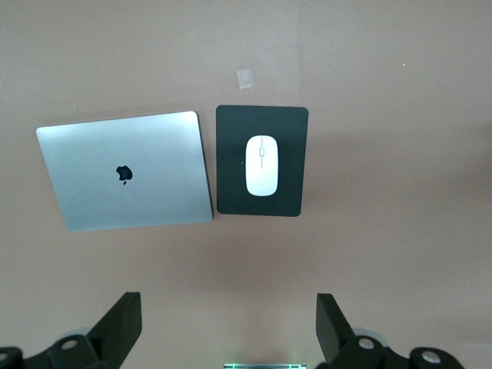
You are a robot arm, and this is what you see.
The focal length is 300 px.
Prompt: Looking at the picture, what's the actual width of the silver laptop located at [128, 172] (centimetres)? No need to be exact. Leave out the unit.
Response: 21

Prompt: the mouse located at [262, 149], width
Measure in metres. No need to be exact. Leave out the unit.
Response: 0.06

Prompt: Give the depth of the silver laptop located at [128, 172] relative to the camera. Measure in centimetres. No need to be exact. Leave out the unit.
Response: 56

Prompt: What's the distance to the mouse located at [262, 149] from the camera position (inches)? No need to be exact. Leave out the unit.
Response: 21

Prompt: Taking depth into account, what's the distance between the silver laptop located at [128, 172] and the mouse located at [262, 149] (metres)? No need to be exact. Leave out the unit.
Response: 0.26

